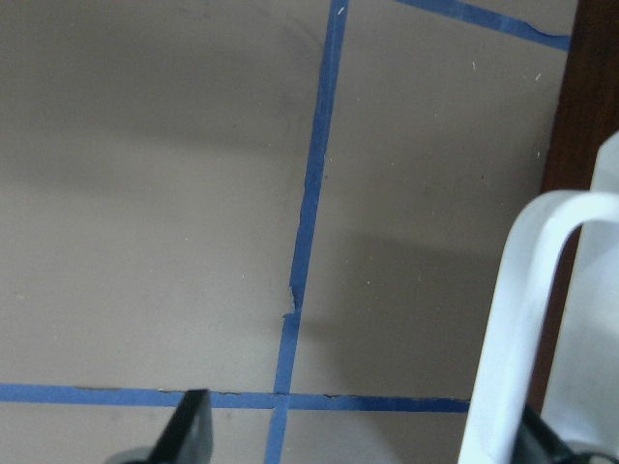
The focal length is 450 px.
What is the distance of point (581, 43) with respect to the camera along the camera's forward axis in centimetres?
27.7

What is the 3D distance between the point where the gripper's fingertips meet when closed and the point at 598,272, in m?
0.115

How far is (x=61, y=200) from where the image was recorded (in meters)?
0.225

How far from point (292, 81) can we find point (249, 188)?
0.063 meters

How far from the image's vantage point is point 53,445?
24.1 cm

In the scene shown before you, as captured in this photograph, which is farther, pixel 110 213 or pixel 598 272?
pixel 110 213

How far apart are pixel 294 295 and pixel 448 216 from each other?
108mm

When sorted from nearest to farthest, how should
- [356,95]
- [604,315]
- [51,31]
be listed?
1. [604,315]
2. [51,31]
3. [356,95]

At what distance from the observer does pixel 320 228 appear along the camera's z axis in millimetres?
260

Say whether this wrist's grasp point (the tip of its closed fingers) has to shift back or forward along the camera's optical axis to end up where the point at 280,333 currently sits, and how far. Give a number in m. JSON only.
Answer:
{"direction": "forward", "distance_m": 0.104}

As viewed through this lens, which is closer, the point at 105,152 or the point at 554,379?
the point at 554,379

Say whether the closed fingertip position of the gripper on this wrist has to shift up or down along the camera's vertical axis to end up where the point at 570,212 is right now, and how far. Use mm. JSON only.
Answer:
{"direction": "up", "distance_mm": 66}

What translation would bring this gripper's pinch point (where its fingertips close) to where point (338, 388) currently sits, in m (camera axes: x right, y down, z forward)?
(0.004, 0.039, 0.119)

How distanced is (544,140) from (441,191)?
7.9cm

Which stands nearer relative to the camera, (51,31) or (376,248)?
(51,31)

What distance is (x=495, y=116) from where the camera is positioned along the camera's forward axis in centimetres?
27.7

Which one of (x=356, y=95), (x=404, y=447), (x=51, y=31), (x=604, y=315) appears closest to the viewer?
(x=604, y=315)

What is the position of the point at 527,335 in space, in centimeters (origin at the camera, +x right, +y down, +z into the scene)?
(6.8, 3.4, 14.3)

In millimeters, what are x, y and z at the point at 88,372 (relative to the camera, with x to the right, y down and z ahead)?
(-122, 77, 240)

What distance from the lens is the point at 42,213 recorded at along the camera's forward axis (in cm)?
22.4

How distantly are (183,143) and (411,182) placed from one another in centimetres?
13.3

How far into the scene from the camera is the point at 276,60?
0.790 feet

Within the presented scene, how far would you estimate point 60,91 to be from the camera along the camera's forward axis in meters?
0.218

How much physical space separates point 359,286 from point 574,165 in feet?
0.495

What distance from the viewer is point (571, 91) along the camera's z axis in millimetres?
282

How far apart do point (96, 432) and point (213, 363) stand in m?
0.072

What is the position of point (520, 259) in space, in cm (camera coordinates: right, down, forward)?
(7.0, 1.0, 15.2)
